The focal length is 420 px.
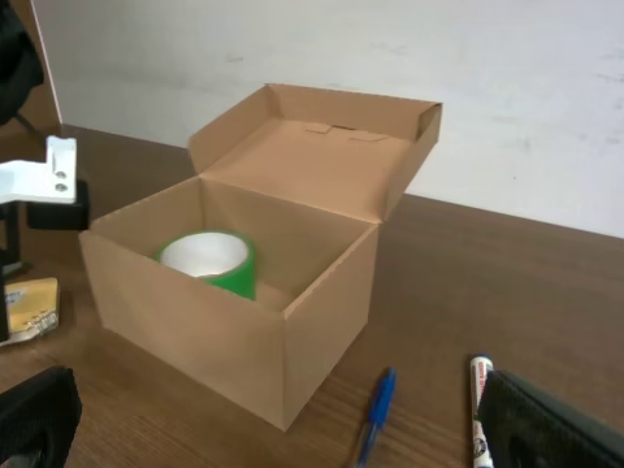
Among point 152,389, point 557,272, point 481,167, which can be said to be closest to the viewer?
point 152,389

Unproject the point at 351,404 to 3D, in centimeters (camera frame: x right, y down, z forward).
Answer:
(2.8, 12.2, 30.4)

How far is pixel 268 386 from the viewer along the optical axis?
0.26 m

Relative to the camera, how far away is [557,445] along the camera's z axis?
7.3 cm

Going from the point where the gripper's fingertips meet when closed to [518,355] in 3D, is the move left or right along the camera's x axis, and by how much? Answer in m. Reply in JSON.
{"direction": "right", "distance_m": 0.174}

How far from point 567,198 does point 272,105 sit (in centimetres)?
38.5

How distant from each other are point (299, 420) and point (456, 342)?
0.15m

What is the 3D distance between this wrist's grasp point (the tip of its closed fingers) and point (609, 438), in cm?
5.9

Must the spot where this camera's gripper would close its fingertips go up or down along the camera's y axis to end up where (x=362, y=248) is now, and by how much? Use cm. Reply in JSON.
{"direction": "up", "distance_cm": 2.4}

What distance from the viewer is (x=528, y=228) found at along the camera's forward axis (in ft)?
1.82

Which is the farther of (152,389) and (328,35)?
(328,35)

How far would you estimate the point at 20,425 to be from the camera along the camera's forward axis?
0.07 metres

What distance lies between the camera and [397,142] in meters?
0.41

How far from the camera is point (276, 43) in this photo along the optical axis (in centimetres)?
63.2

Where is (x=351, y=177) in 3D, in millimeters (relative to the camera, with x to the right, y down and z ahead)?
(35, -51, 382)

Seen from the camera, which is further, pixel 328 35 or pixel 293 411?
pixel 328 35

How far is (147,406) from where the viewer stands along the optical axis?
0.956ft

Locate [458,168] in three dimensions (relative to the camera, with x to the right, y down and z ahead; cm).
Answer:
(19.9, -9.0, 59.4)

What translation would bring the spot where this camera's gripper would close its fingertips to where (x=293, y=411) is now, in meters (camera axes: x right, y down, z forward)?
(-0.006, 0.085, 0.189)

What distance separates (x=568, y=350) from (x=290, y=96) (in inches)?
13.99

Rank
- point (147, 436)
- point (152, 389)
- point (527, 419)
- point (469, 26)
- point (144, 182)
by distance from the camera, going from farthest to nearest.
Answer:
point (144, 182) → point (469, 26) → point (152, 389) → point (147, 436) → point (527, 419)

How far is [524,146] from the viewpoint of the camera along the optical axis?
21.45 inches

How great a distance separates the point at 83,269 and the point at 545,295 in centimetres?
47.5

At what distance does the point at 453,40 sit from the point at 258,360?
18.30 inches

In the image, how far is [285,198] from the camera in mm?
364

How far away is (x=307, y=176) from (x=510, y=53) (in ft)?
1.01
